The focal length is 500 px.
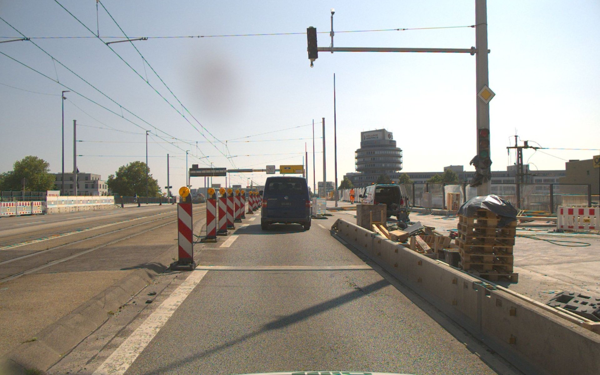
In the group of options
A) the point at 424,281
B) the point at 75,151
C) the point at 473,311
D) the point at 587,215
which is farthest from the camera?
the point at 75,151

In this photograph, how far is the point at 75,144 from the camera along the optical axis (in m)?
57.5

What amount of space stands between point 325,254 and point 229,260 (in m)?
2.40

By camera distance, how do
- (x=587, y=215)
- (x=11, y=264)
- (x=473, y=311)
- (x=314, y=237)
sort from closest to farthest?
1. (x=473, y=311)
2. (x=11, y=264)
3. (x=314, y=237)
4. (x=587, y=215)

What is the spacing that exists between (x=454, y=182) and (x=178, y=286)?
30.4m

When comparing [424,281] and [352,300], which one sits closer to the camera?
[352,300]

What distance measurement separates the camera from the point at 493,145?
1383cm

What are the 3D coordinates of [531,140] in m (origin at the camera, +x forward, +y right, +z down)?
(44.95, 20.16, -3.74)

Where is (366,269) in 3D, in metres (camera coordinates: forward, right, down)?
(9.69, 1.18, 1.56)

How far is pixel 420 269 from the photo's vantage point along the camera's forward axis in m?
7.78

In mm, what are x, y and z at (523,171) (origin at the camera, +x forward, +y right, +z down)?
(44553, 19292, -1134)

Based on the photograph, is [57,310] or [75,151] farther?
[75,151]

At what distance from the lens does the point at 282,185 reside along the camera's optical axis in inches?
711

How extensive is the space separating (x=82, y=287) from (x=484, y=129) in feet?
36.9

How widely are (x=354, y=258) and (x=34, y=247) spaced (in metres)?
7.90

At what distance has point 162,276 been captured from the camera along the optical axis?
8896 mm

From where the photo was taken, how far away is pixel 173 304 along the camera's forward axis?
6.63 m

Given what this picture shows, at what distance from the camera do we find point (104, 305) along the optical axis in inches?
242

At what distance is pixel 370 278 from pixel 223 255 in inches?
161

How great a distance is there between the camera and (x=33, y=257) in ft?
35.2

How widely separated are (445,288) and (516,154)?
4196cm

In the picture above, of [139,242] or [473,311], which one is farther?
[139,242]

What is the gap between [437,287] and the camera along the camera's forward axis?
691 centimetres
